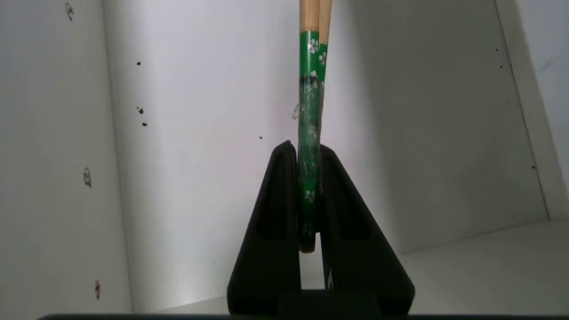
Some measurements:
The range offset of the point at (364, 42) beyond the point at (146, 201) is 47mm.
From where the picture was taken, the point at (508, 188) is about 278mm away.
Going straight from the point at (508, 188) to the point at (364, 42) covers 199mm.
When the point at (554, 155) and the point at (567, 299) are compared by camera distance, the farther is the point at (554, 155).
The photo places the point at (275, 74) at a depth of 256mm.
